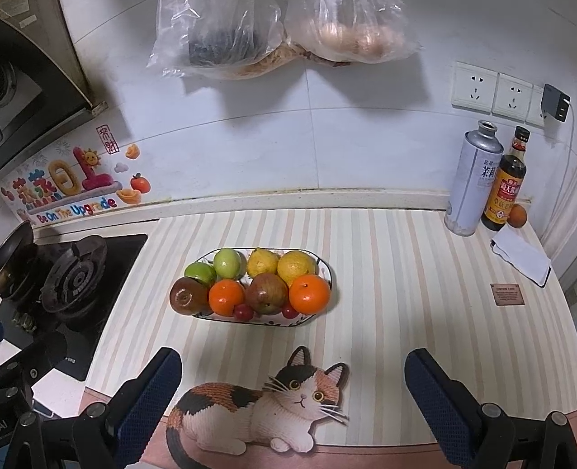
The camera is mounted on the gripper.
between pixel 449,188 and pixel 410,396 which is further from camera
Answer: pixel 449,188
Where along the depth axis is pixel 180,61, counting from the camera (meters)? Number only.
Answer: 0.311
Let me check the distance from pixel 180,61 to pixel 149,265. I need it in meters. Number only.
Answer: 0.451
